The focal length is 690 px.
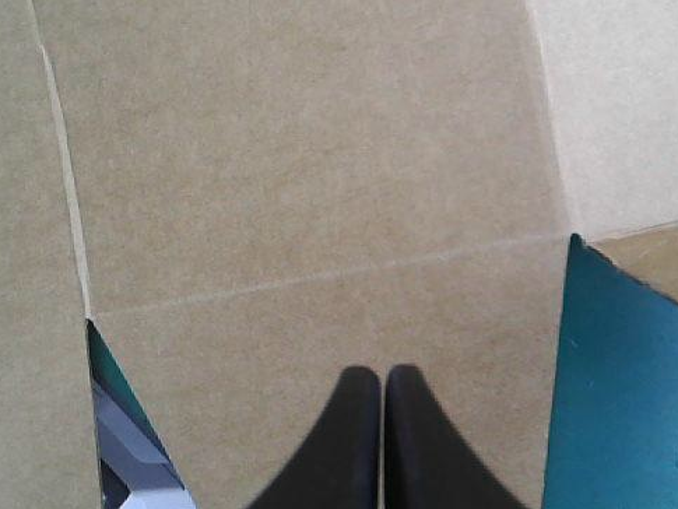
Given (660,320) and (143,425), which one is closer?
(660,320)

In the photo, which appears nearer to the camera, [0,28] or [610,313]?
[610,313]

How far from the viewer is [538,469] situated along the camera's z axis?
8.33 inches

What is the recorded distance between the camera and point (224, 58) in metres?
0.24

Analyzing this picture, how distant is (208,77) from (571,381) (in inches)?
6.16

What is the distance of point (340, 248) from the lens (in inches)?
8.85

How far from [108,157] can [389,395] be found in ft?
0.62

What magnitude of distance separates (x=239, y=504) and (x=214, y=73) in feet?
0.51

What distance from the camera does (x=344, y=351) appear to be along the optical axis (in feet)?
0.75

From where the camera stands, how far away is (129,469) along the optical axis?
0.902 ft

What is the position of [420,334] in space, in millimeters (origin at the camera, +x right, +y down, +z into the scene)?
(26, 25, 217)

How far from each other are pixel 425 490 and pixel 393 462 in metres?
0.01

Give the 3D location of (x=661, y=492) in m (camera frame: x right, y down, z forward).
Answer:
(0.097, 0.071, 0.206)

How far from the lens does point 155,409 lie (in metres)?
0.27

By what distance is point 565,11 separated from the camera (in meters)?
0.20

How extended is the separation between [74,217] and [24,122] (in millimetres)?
43

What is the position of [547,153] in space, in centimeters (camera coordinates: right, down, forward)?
(6.2, -3.0, 20.4)

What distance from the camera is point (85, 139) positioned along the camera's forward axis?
0.868 feet

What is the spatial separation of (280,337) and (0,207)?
13.2 cm

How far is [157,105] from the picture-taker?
0.25 m

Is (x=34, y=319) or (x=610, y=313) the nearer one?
(x=610, y=313)
